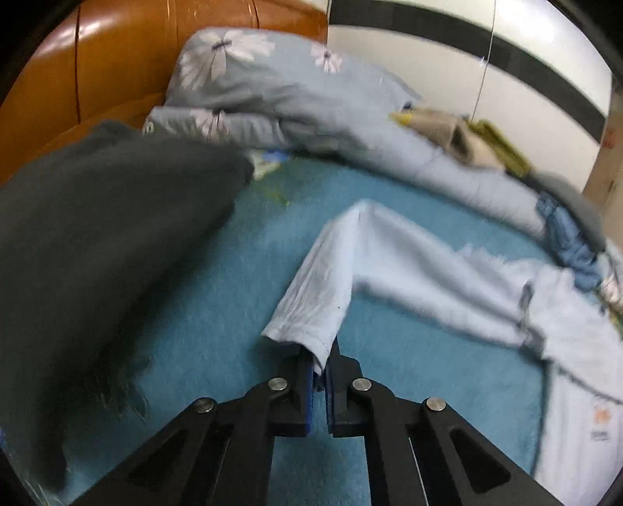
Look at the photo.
please estimate depth for the surface at (258, 333) 0.145 m.
Quick one: depth of the surface at (227, 420)? 0.061 m.
How far is it from the surface at (146, 410) over to the surface at (346, 277)? 0.141 m.
